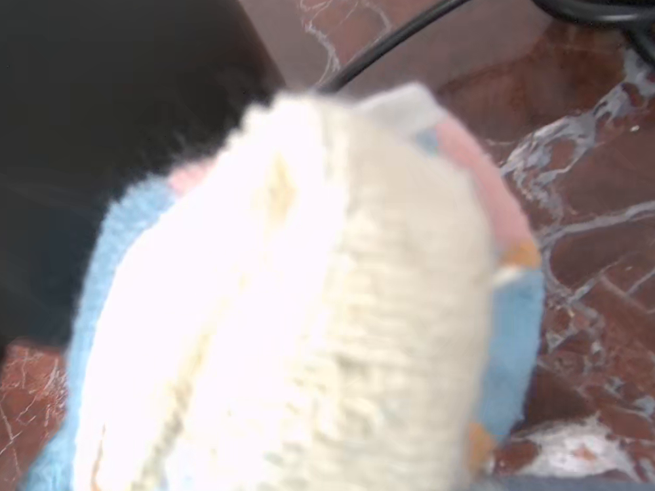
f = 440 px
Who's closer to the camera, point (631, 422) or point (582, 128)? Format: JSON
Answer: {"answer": "point (631, 422)"}
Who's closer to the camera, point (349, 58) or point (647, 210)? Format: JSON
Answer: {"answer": "point (647, 210)"}
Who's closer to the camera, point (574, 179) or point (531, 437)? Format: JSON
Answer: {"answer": "point (531, 437)"}
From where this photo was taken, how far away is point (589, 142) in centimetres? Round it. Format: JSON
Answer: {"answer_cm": 22}
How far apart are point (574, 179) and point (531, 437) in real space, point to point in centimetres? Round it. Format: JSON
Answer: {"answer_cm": 10}
